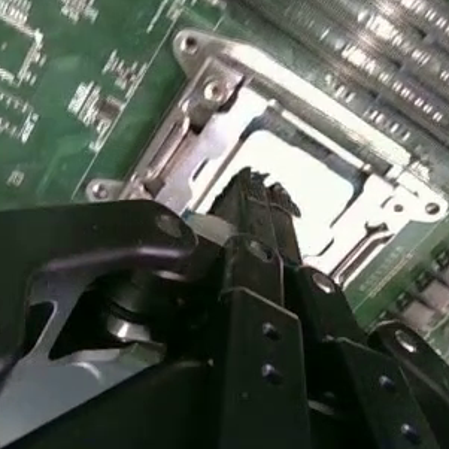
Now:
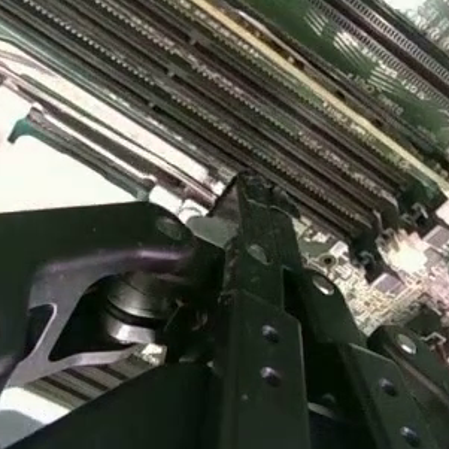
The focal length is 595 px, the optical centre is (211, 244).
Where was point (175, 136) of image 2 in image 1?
[390, 127]
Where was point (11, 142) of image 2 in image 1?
[242, 139]
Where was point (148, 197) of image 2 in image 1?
[361, 186]
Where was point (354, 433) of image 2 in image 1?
on the gripper
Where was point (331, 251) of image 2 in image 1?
out of view
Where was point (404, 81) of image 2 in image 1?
out of view
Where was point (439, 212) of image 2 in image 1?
out of view
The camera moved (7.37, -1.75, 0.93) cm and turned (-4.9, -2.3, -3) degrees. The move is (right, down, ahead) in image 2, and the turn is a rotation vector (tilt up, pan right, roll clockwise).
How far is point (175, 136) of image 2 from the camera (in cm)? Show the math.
Match in image 1: (390, 127)
Lens distortion: small
With the camera's turn undone = (390, 127) rotated by (4.9, 2.3, 3) degrees = (428, 82)
Parallax in x = 428 - 175 = 253 px
Pixels from centre = 428 - 211 = 217 px
Depth = (focal length * move right - pixels from centre * move ahead) / parallax = (595 * 7.37 - 217 * 0.93) / 253 = (4385.15 - 201.81) / 253 = 4183.34 / 253 = 16.5 cm
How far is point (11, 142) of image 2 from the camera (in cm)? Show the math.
Match in image 1: (242, 139)
Lens distortion: small
With the camera's turn undone = (242, 139) rotated by (4.9, 2.3, 3) degrees = (274, 88)
Parallax in x = 274 - 11 = 263 px
Pixels from centre = 274 - 211 = 63 px
Depth = (focal length * move right - pixels from centre * move ahead) / parallax = (595 * 7.37 - 63 * 0.93) / 263 = (4385.15 - 58.59) / 263 = 4326.56 / 263 = 16.5 cm
